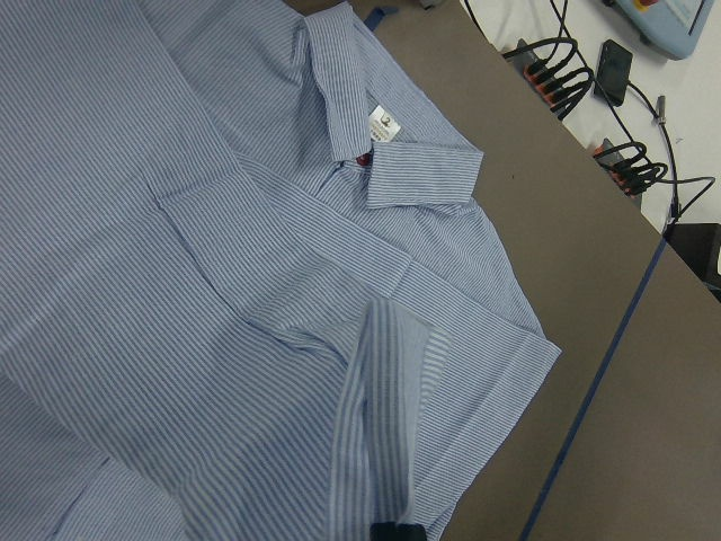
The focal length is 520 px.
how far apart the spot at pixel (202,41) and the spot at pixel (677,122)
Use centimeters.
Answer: Around 67.8 cm.
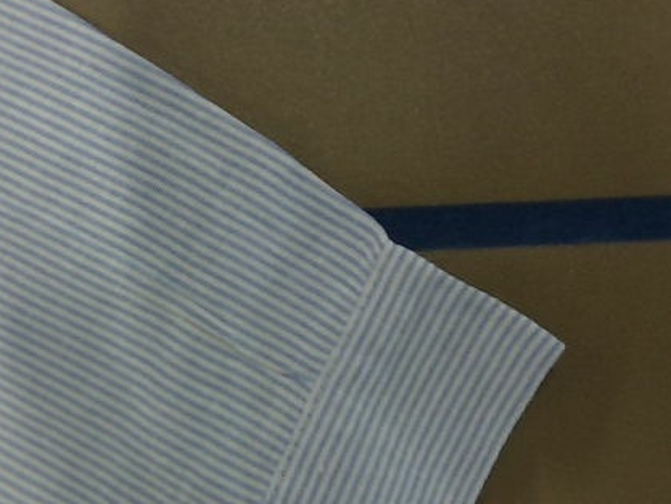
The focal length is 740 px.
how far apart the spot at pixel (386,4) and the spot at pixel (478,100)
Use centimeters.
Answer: Around 3.0 cm.
